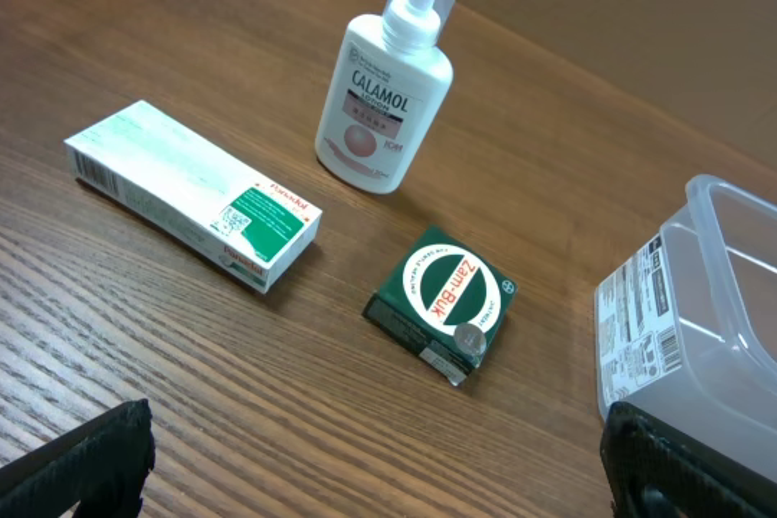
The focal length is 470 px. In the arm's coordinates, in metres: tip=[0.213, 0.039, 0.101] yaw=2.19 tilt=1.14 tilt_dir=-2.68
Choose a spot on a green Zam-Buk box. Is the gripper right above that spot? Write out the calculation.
Green Zam-Buk box: pixel (439, 304)
Where the gripper would land: (283, 515)
Gap right in the image ≈ 0.063 m
Gap up in the image ≈ 0.097 m
Image right, in the arm's axes = (cos(yaw), sin(yaw)) = (cos(2.19), sin(2.19)) = (-0.580, 0.814)
Image up, in the arm's axes = (-sin(yaw), cos(yaw)) = (-0.814, -0.580)
Move = gap right * image right + gap up * image up = 0.063 * (-0.580, 0.814) + 0.097 * (-0.814, -0.580) = (-0.115, -0.005) m
Goal = tip + move = (0.213, 0.039) + (-0.115, -0.005) = (0.098, 0.034) m
Length of the move = sqrt((-0.115)^2 + (-0.005)^2) = 0.115 m
Lined up (within 0.02 m)? 0.115 >= 0.02, so no
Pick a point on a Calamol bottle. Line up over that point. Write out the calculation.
Calamol bottle: pixel (394, 71)
Where the gripper would land: (283, 515)
Gap right in the image ≈ 0.017 m
Gap up in the image ≈ 0.191 m
Image right, in the arm's axes = (cos(yaw), sin(yaw)) = (cos(2.19), sin(2.19)) = (-0.580, 0.814)
Image up, in the arm's axes = (-sin(yaw), cos(yaw)) = (-0.814, -0.580)
Move = gap right * image right + gap up * image up = 0.017 * (-0.580, 0.814) + 0.191 * (-0.814, -0.580) = (-0.165, -0.097) m
Goal = tip + move = (0.213, 0.039) + (-0.165, -0.097) = (0.048, -0.058) m
Length of the move = sqrt((-0.165)^2 + (-0.097)^2) = 0.191 m
Lined up to begin with (within 0.02 m)? 0.191 >= 0.02, so no
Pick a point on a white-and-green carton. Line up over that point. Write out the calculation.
White-and-green carton: pixel (141, 157)
Where the gripper would land: (283, 515)
Gap right in the image ≈ -0.095 m
Gap up in the image ≈ 0.149 m
Image right, in the arm's axes = (cos(yaw), sin(yaw)) = (cos(2.19), sin(2.19)) = (-0.580, 0.814)
Image up, in the arm's axes = (-sin(yaw), cos(yaw)) = (-0.814, -0.580)
Move = gap right * image right + gap up * image up = -0.095 * (-0.580, 0.814) + 0.149 * (-0.814, -0.580) = (-0.066, -0.164) m
Goal = tip + move = (0.213, 0.039) + (-0.066, -0.164) = (0.147, -0.125) m
Length of the move = sqrt((-0.066)^2 + (-0.164)^2) = 0.177 m
Lined up to begin with (within 0.02 m)? 0.177 >= 0.02, so no
